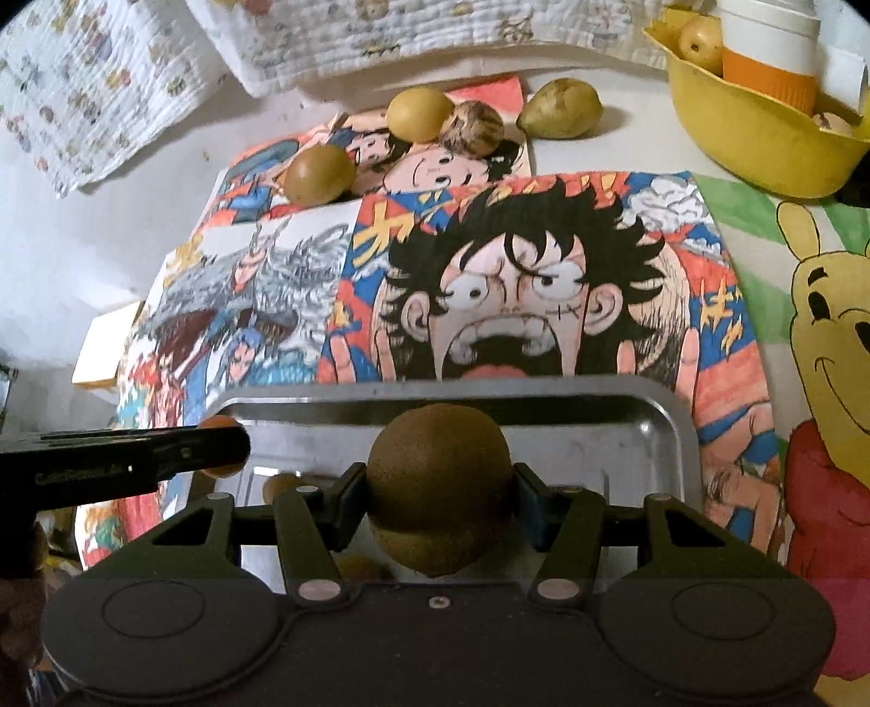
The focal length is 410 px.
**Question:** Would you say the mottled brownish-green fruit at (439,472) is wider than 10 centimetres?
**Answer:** no

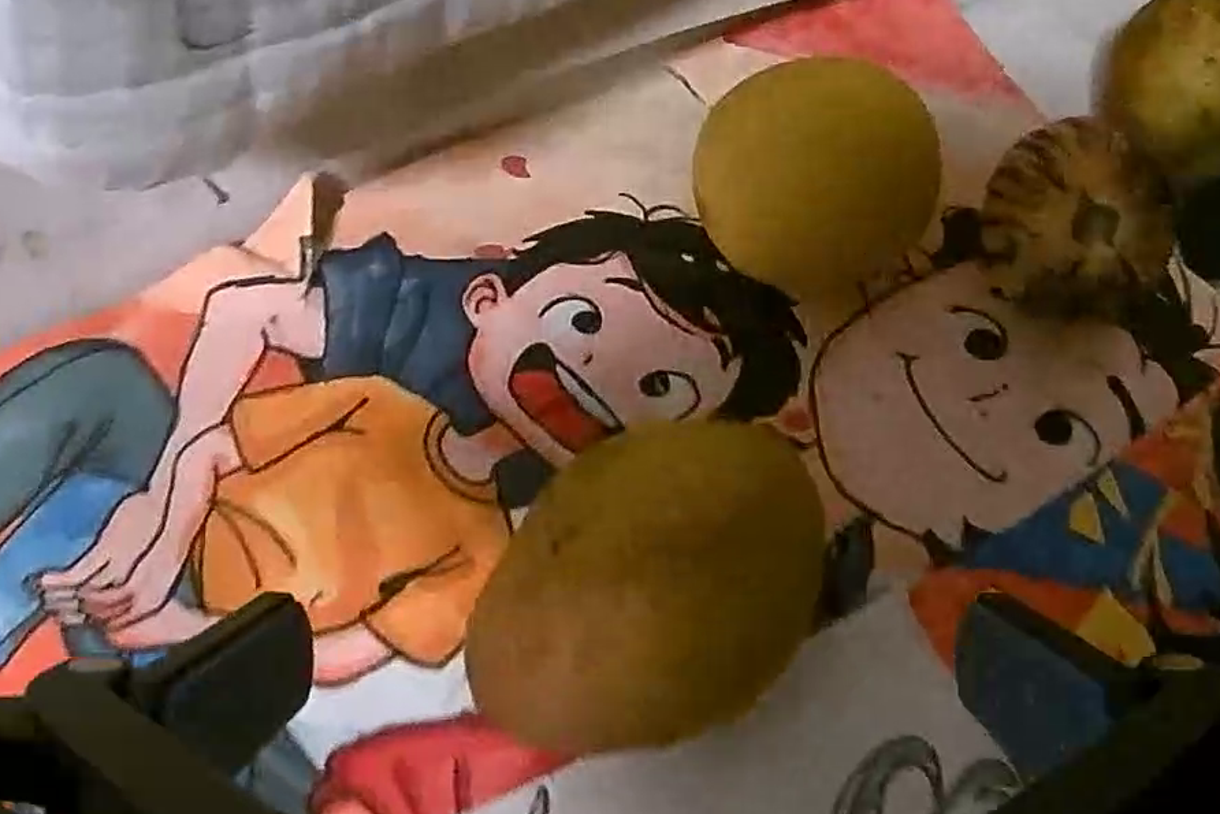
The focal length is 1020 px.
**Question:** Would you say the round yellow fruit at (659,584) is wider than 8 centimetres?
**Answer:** no

